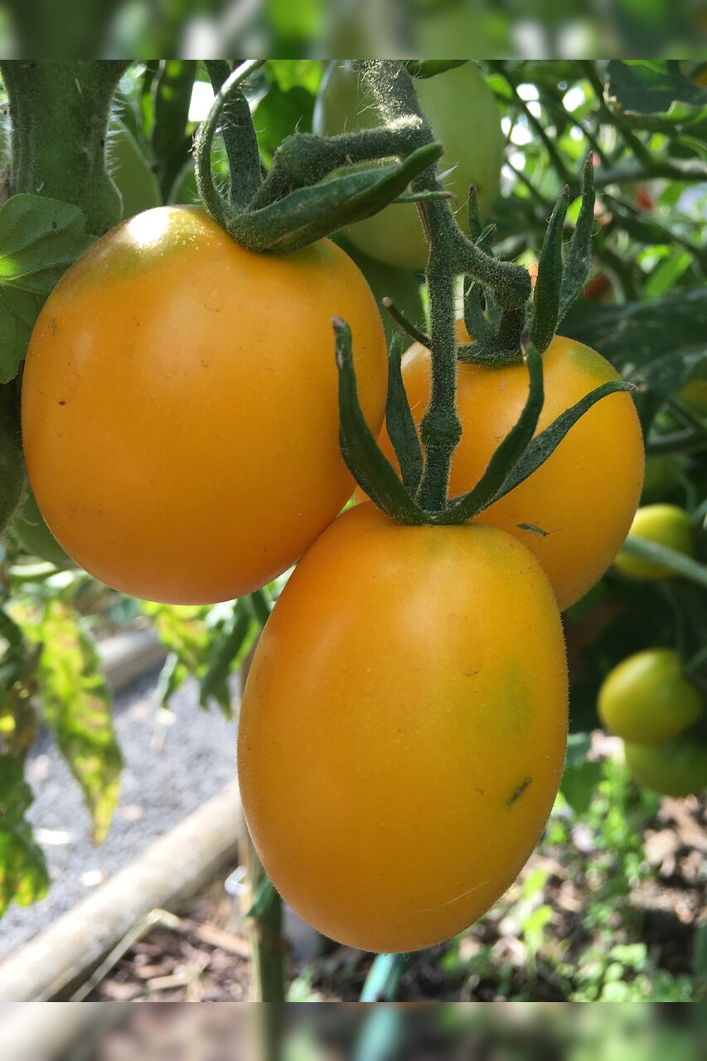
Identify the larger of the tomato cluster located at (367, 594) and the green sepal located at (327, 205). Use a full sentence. Regardless of how they appear in the image, the bigger of the tomato cluster located at (367, 594) and the green sepal located at (327, 205) is the tomato cluster.
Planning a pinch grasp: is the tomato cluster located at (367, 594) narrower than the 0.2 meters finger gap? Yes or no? yes
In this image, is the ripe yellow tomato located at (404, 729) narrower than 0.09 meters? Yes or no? yes
